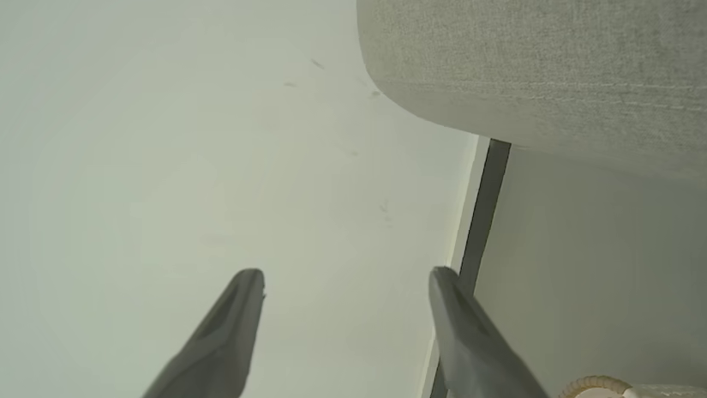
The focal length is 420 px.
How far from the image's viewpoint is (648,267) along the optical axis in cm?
46.9

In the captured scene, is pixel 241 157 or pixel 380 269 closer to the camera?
pixel 241 157

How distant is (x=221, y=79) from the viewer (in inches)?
23.65

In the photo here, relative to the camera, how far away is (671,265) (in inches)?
17.43

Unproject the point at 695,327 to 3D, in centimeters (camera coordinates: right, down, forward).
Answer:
(36.7, 13.4, 40.8)

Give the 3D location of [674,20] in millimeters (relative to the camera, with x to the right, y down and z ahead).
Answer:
(102, -57, 135)

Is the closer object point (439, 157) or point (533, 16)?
point (533, 16)

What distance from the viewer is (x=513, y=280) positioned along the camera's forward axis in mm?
695

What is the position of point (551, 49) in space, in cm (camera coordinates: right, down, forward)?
(8.7, -6.5, 19.1)

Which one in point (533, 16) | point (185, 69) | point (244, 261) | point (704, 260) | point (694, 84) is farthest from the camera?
point (244, 261)

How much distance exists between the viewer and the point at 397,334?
78.4cm

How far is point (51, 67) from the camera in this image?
0.552 m

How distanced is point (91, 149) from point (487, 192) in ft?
2.014

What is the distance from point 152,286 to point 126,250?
7.0 centimetres

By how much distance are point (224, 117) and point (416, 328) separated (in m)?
0.512

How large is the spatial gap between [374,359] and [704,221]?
0.579m

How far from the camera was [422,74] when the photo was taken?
0.334 m

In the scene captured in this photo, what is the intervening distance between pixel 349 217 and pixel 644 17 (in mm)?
569

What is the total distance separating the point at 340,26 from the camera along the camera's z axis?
2.019 ft

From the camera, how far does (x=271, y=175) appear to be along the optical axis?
2.136 ft

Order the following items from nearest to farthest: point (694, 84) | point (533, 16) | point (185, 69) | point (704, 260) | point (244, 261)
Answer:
point (694, 84) → point (533, 16) → point (704, 260) → point (185, 69) → point (244, 261)

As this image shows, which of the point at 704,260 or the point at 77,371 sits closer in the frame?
the point at 704,260

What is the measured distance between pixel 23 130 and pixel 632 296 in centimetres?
81.0
